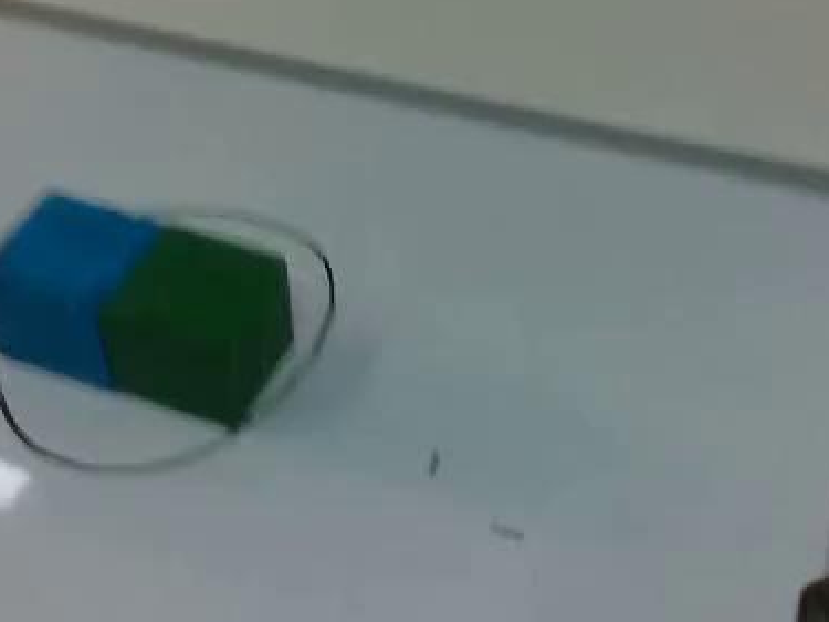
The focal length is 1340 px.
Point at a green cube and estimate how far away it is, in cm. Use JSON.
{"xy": [197, 324], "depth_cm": 45.0}
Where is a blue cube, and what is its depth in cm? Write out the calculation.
Position in the image: (45, 284)
Endpoints: (32, 364), (84, 204)
Span in pixels = sqrt((84 - 32)^2 + (364 - 204)^2) = 168 px
True span ≈ 6.2 cm
Distance from the camera = focal length * true span / span in pixels = 1340 * 6.2 / 168 = 49.5 cm
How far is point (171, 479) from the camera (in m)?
0.465
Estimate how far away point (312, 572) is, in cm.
43.7
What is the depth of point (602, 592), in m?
0.431
